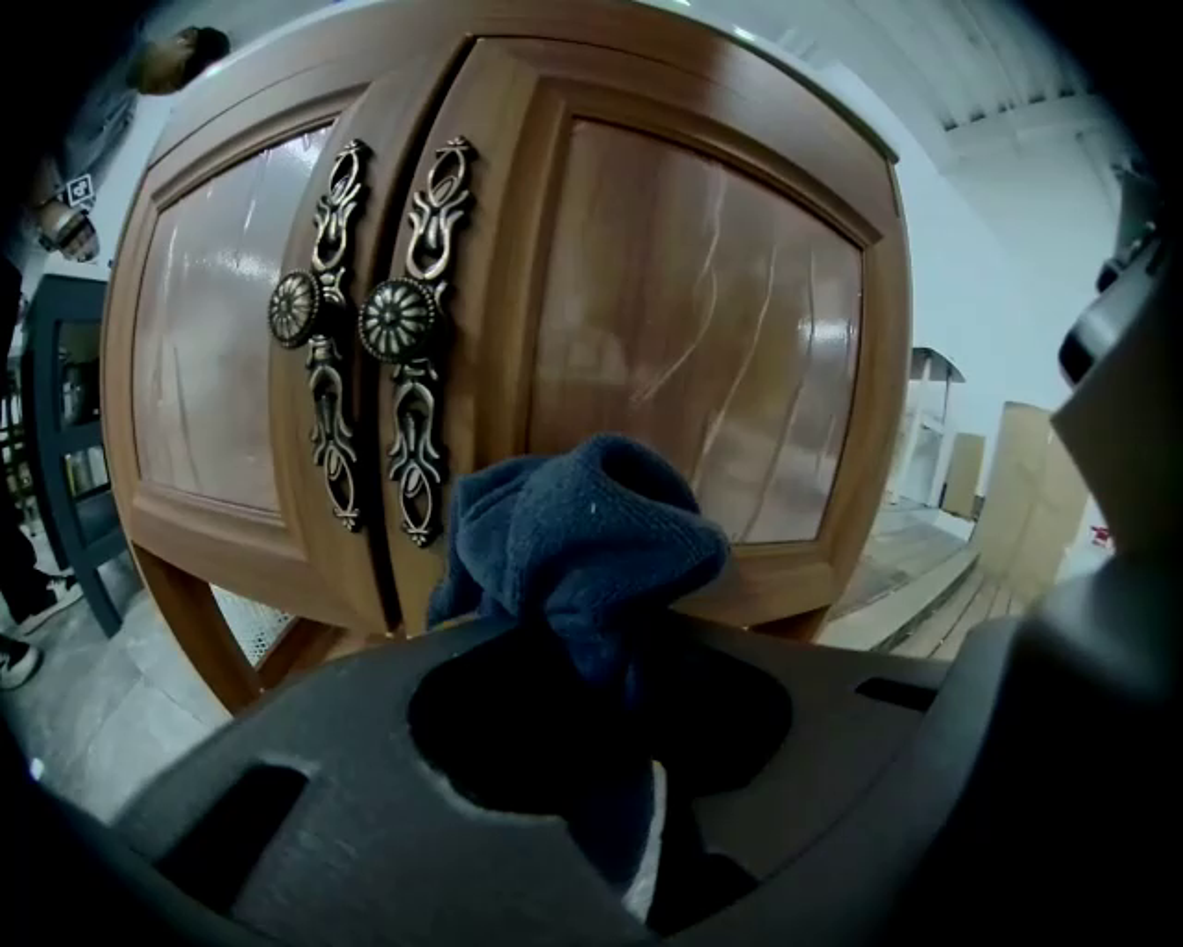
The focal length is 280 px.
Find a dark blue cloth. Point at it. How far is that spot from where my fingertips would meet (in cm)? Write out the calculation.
Where the fingertips would meet: pixel (610, 598), depth ≈ 11.0 cm
Dark blue cloth: pixel (581, 526), depth ≈ 7.0 cm
Ahead = object depth - fingertip depth = 7.0 - 11.0 = -4.0 cm
Right of the fingertips ≈ -1.0 cm
Down from the fingertips ≈ -3.9 cm
Total distance = √(ahead² + right² + down²) = √((-4.0)² + (-1.0)² + (-3.9)²) = 5.7 cm
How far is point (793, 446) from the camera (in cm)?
12.2
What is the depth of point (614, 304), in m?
0.09
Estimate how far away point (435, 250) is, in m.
0.07
